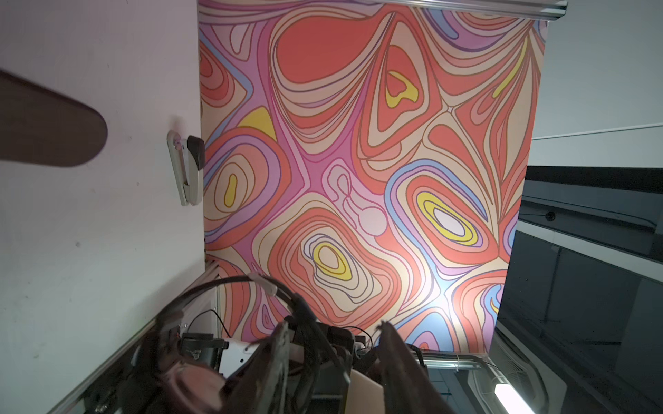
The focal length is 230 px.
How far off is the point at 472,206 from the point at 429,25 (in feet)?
1.661

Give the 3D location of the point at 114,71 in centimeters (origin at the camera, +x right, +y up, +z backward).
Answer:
(-33.3, 18.8, -35.3)

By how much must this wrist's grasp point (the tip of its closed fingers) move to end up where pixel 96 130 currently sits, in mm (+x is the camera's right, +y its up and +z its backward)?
(-180, 102, -80)

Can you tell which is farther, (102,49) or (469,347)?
(469,347)

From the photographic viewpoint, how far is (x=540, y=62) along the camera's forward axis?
659mm

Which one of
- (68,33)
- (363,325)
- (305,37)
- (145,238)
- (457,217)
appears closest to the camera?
(68,33)

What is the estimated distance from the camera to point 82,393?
32.6 cm

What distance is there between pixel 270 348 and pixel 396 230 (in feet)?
2.206

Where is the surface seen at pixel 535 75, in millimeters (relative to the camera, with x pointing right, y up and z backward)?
(582, 343, -664)

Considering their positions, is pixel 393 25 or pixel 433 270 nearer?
pixel 393 25

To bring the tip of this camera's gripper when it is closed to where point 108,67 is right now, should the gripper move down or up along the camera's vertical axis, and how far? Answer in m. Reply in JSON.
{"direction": "up", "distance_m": 0.240}

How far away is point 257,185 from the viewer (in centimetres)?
69.1

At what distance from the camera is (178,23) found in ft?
1.605

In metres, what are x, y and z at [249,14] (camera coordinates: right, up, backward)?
(-0.228, 0.484, -0.632)

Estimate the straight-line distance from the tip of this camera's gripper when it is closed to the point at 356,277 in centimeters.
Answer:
67.1

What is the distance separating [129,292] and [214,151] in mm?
399

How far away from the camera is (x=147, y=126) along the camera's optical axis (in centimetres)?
42.0

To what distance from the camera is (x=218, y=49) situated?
0.642m

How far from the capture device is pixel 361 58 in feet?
2.144

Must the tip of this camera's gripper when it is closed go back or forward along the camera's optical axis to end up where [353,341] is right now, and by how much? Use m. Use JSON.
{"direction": "forward", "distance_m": 0.094}

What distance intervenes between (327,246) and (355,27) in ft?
1.945

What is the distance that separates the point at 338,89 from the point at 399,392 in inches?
27.25

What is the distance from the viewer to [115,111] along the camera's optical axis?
35.8 cm

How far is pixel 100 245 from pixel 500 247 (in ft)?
3.111

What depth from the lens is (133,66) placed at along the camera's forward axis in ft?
1.266

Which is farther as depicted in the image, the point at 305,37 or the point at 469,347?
the point at 469,347

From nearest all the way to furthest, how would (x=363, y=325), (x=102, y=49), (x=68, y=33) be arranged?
1. (x=68, y=33)
2. (x=102, y=49)
3. (x=363, y=325)
